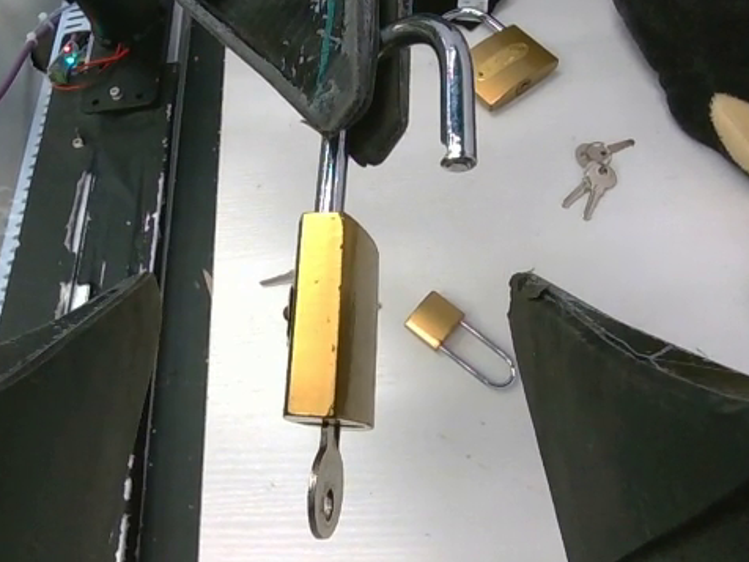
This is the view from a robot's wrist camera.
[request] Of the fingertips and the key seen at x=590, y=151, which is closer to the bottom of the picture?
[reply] The fingertips.
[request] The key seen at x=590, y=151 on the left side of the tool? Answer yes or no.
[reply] No.
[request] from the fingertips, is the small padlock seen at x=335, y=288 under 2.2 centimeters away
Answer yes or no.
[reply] No.
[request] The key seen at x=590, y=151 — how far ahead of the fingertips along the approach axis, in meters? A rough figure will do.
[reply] 0.23 meters.
